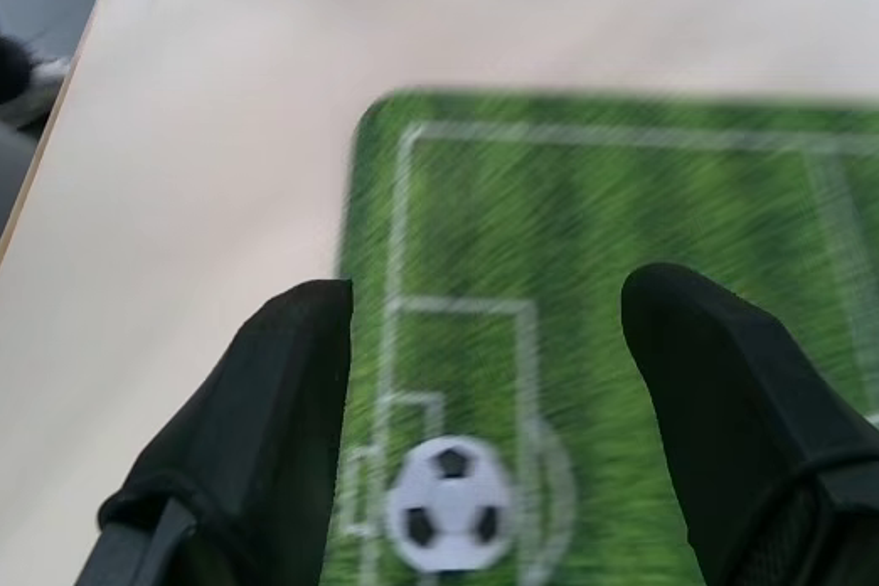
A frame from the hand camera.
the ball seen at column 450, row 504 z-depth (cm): 13.0
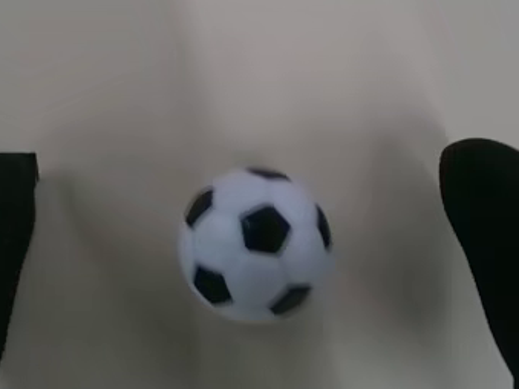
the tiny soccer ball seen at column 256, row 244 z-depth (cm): 8.9
